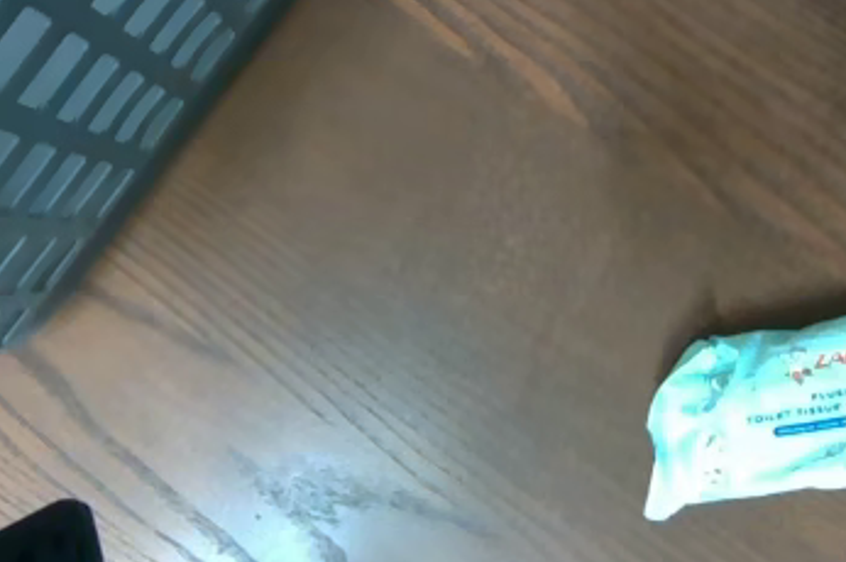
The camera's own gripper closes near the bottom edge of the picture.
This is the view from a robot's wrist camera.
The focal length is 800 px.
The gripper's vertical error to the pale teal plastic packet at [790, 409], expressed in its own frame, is 13 cm down.
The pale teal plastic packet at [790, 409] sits 28 cm from the gripper's fingertips.
